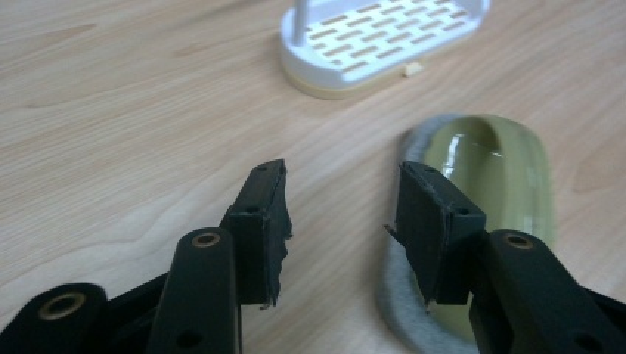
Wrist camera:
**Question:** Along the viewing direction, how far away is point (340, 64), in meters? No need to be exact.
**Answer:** Around 0.21 m.

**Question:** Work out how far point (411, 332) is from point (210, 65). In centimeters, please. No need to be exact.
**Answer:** My estimate is 20 cm.

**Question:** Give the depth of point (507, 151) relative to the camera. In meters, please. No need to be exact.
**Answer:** Somewhere near 0.14 m.

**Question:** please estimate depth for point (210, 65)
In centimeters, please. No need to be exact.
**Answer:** About 22 cm from the camera.

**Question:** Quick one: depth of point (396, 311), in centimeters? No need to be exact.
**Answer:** Around 14 cm.

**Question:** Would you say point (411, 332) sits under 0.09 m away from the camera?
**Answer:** nope

